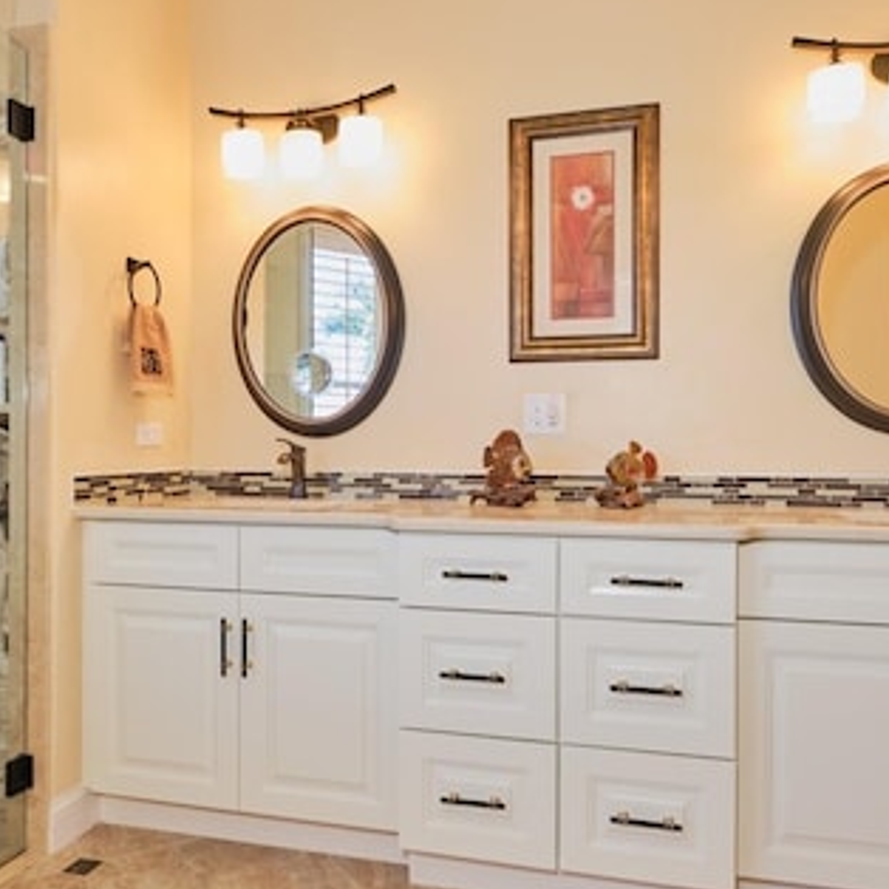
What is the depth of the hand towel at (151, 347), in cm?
264.6
